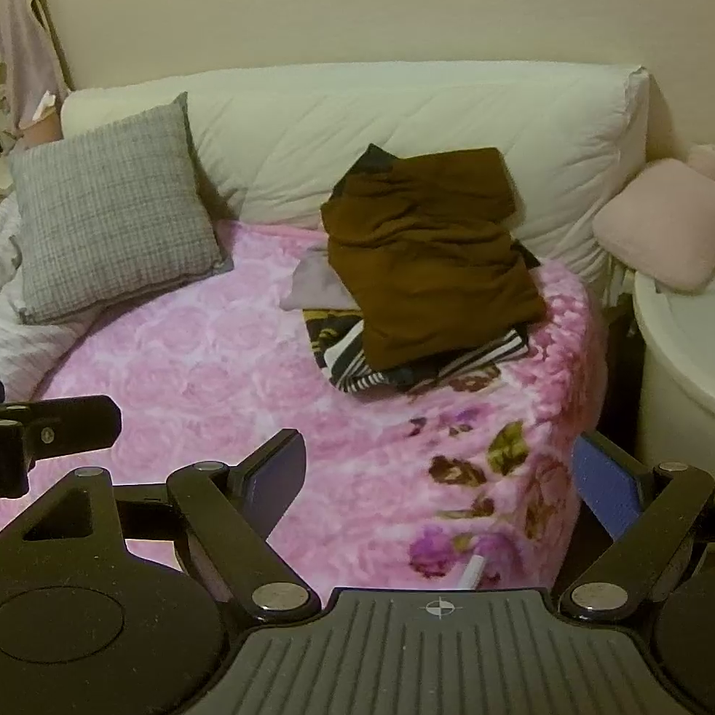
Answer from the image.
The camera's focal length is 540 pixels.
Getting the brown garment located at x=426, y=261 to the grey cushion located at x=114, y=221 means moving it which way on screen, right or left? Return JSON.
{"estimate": "left"}
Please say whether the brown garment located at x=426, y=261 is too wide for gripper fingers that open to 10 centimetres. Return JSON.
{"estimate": true}
